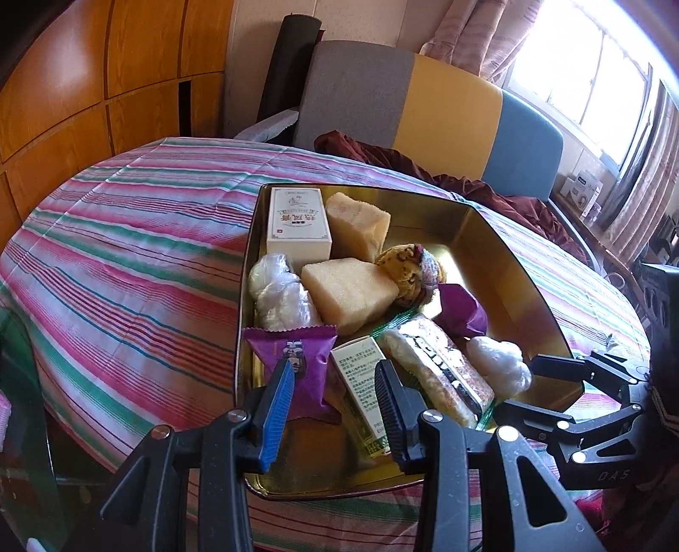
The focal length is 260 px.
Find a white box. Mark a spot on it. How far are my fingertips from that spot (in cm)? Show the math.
Where the fingertips would meet: at (333, 364), depth: about 13.1 cm
White box: at (297, 221), depth: about 21.1 cm
Ahead = object depth - fingertip depth = 21.1 - 13.1 = 8.0 cm
Right of the fingertips: about -3.0 cm
Down from the fingertips: about -9.7 cm
Straight-line distance = sqrt(ahead^2 + right^2 + down^2) = sqrt(8.0^2 + (-3.0)^2 + (-9.7)^2) = 12.9 cm
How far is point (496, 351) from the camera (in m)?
0.167
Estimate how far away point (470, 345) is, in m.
0.176
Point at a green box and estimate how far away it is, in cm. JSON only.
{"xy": [361, 391], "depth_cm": 14.1}
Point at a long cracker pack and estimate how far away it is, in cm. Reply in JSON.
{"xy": [437, 370], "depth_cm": 15.5}
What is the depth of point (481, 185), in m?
0.457
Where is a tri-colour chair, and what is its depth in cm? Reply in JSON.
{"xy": [425, 111], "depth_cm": 72.9}
